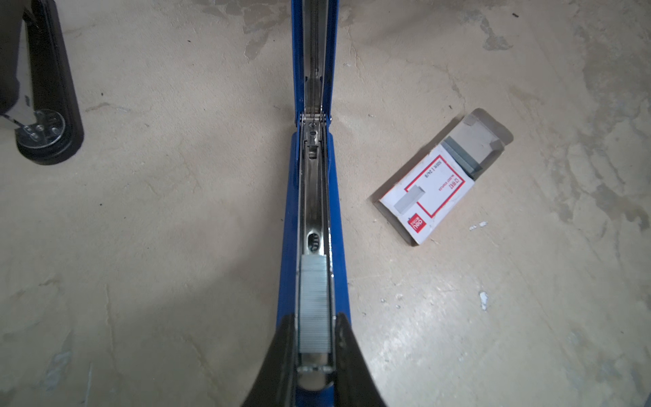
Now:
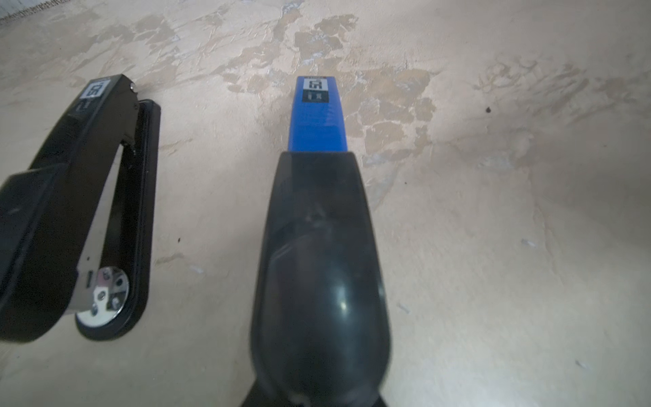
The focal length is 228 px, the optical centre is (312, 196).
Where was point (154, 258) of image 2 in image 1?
[82, 109]
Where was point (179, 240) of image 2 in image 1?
[102, 94]
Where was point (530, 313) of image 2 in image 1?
[349, 98]
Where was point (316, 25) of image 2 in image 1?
out of view
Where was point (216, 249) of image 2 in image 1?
[137, 95]
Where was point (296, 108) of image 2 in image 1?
out of view
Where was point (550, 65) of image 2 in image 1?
out of view
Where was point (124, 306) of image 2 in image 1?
[63, 135]
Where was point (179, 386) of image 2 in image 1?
[126, 176]
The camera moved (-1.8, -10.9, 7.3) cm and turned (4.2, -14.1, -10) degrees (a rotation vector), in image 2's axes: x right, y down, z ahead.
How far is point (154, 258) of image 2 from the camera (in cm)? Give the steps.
Match in image 1: (82, 109)
Lens distortion: small
Without the rotation = (82, 109) rotated by (-4.2, 14.1, 10) degrees = (191, 114)
Disparity in y = 114 - 258 = -144 px
Pixels from centre = 114 - 196 = -82 px
Depth = (focal length * move down - pixels from centre * move ahead) / disparity = (228 * (-10.9) - (-82) * 7.3) / (-144) = (-2485.2 - (-598.6)) / (-144) = -1886.6 / (-144) = 13.1 cm
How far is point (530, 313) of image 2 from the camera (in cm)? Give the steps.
Match in image 1: (349, 98)
Lens distortion: small, but non-square pixels can throw off triangulation
Depth ~ 11.4 cm
